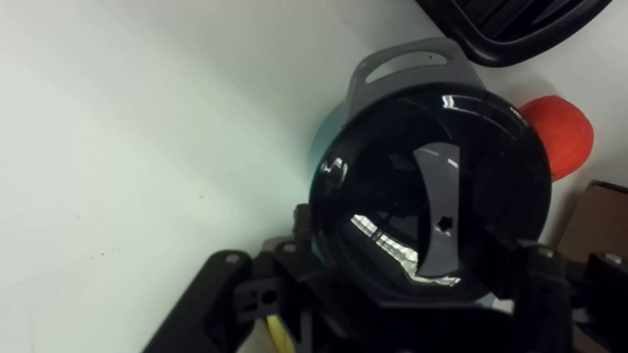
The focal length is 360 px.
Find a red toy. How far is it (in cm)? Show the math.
Location: (564, 137)
Edges: (545, 96), (579, 167)
Size in pixels = √((579 - 545)² + (167 - 96)²) = 79 px
Actual size ≈ 4.6 cm
Depth = focal length · actual size / size in pixels = 360 · 4.6 / 79 = 21.0 cm
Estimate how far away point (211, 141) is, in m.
0.232
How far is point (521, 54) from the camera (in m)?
0.203
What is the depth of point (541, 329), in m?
0.077
